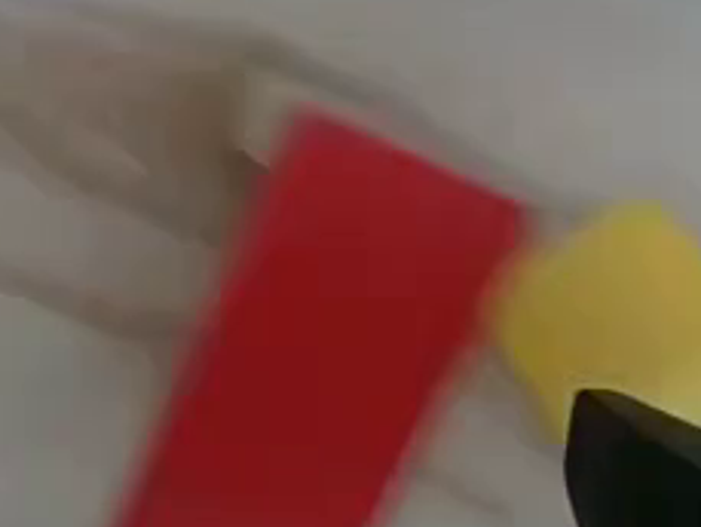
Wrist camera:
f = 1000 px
> Please report the distance between the lens and the small yellow block located at <632, 323>. Give it in millimeters. No need to be exact.
158
> What's the straight distance from the spot at <534, 139> over to the red bar block located at <264, 473> (millimeters)? No need to be exact.
73
> Estimate depth: the red bar block located at <264, 473>. Give it in millimeters. No need to be exact.
115
> Range to the spot at <528, 476> (millimeters)? No need to be exact.
170
